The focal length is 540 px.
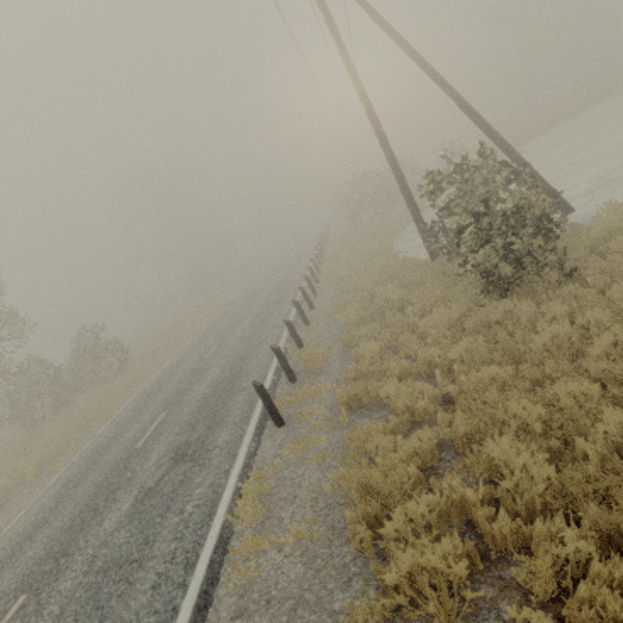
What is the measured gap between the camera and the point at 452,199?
13.9m

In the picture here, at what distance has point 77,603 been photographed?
24.7 feet

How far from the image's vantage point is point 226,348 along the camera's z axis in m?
20.4

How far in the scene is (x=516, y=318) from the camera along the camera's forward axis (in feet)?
31.7

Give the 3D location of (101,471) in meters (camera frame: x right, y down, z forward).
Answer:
(-5.35, 4.02, 13.20)

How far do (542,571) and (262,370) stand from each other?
1091cm

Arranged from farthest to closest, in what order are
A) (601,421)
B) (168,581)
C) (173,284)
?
1. (173,284)
2. (168,581)
3. (601,421)

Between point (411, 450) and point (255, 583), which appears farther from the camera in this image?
point (411, 450)

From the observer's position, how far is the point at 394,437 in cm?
804

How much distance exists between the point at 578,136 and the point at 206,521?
3121 centimetres

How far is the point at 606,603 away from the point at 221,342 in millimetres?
19070

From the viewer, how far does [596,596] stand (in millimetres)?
4420

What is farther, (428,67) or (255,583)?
(428,67)

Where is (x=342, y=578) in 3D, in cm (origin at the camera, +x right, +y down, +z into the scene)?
(27, 284, 607)

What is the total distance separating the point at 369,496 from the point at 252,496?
2.83 m

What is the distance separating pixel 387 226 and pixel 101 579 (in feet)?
86.2

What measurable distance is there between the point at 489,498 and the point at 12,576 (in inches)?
339

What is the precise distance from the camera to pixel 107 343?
30.1 metres

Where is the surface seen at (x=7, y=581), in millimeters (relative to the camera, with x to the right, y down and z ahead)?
(-5585, 4946, 9422)

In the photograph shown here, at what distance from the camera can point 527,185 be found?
14132 millimetres

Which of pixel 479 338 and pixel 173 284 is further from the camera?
pixel 173 284

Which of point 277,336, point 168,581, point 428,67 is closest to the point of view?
point 168,581
